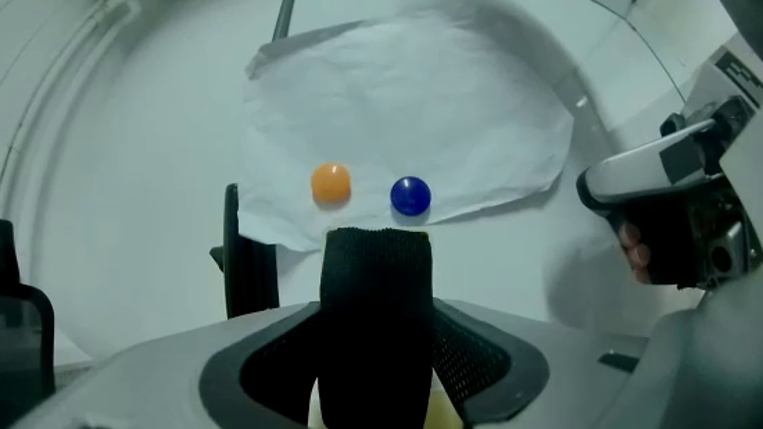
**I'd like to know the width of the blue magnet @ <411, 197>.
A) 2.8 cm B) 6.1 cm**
A) 2.8 cm

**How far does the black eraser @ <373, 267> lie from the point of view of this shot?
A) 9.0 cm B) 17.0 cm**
A) 9.0 cm

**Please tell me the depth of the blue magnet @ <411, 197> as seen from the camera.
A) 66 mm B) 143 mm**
B) 143 mm

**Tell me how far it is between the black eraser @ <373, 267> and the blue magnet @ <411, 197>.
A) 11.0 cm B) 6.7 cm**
B) 6.7 cm

